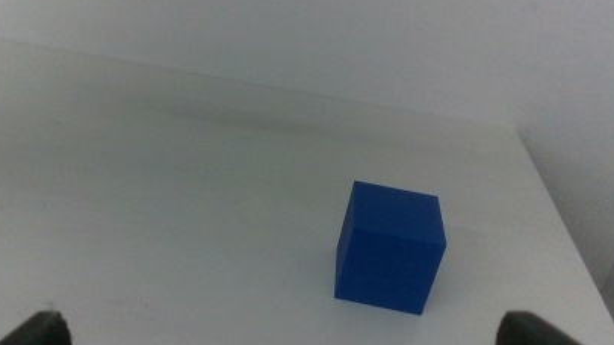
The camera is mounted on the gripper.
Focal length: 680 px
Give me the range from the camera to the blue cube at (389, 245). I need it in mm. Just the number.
364
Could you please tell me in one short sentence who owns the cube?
I'm sorry, but the photo can't show who owns the cube.
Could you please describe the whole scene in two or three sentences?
A single blue cube rests on a plain, pale surface, to the right of the middle of the view. Plain greyish walls or panels rise behind the surface and along its right side. Two dark tips, likely the gripper's fingers, peek in at the bottom left and bottom right corners.
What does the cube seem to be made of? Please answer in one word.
Plastic
